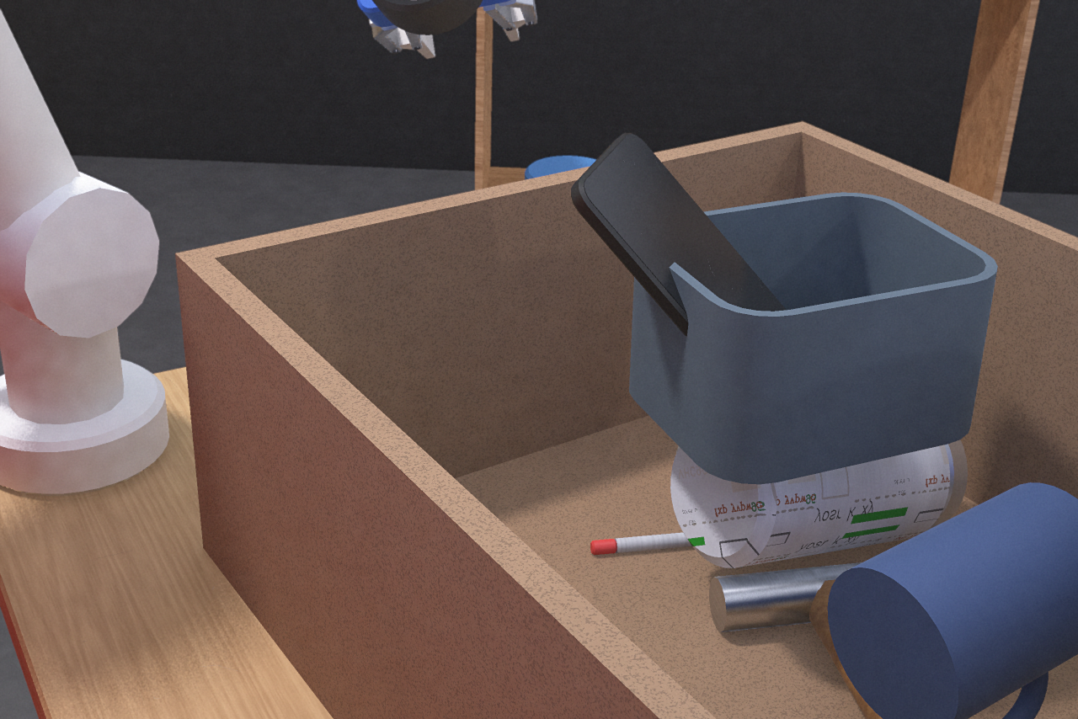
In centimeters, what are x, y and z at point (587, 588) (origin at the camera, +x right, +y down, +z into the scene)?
(2.5, 11.7, 73.7)

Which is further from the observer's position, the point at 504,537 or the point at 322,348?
the point at 322,348

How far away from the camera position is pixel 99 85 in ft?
11.794

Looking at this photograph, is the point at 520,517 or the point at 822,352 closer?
the point at 822,352

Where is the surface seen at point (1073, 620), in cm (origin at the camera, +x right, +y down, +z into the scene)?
(20.9, 10.2, 56.5)

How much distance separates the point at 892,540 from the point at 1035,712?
0.506ft

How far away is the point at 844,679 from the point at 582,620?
0.859 ft

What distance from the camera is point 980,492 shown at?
31.99 inches

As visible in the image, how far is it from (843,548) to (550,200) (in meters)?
0.239

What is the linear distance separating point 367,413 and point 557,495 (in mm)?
272

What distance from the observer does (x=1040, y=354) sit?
754 millimetres

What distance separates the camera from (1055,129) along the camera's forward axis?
358.9 cm

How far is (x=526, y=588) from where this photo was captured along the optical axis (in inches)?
18.20

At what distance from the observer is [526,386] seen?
0.825 metres

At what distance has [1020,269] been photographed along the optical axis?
2.465 ft

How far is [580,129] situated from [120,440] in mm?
2909

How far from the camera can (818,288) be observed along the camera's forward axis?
29.60 inches

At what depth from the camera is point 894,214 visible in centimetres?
72.0

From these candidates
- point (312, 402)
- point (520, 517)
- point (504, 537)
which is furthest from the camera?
point (520, 517)

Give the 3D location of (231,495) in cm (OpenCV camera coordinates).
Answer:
(-14.9, 6.6, 69.8)

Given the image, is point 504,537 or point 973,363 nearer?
point 504,537

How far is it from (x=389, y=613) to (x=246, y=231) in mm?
2828

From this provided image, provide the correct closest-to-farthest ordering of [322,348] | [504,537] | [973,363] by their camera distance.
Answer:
[504,537] < [973,363] < [322,348]
